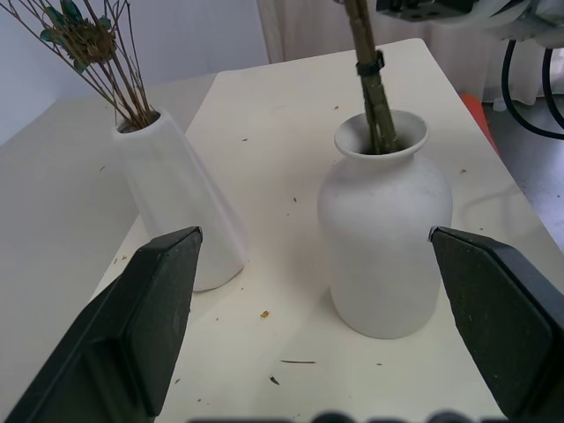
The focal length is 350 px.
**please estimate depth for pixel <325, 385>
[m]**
0.215m

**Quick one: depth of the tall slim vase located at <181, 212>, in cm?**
24.6cm

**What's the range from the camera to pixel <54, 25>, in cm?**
18.8cm

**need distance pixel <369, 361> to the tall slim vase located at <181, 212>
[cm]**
16.1cm

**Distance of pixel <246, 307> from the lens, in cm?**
26.7cm

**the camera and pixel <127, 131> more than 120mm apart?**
yep

